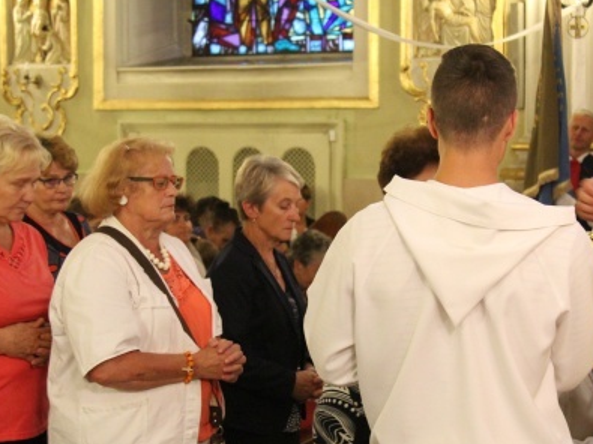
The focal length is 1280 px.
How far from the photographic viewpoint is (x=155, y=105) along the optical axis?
10392 mm

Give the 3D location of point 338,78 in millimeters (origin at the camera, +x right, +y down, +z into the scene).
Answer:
(321, -1095, 9778)

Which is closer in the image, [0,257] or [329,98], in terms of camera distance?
[0,257]

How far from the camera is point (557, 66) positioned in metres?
3.47

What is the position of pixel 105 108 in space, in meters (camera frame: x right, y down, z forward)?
(-1.56, -0.93, 10.54)

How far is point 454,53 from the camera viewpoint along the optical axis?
2.55 meters

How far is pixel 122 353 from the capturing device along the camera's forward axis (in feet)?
11.4

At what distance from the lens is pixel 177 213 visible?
20.8 feet

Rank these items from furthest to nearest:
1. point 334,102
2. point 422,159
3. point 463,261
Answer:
point 334,102
point 422,159
point 463,261

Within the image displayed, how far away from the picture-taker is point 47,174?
15.0 ft

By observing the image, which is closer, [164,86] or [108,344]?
[108,344]

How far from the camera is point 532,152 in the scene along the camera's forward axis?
353cm

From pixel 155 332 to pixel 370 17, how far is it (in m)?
6.28

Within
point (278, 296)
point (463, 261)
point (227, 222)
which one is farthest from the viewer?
point (227, 222)

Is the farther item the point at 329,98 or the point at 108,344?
the point at 329,98

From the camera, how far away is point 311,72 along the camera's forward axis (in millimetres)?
9914

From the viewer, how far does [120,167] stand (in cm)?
376

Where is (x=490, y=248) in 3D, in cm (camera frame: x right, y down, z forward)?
(37, 5, 245)

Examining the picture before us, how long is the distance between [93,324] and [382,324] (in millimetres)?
1165

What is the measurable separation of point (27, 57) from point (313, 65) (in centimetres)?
258

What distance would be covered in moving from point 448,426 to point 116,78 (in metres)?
8.36

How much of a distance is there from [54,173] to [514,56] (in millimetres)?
5104

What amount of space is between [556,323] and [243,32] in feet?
28.1
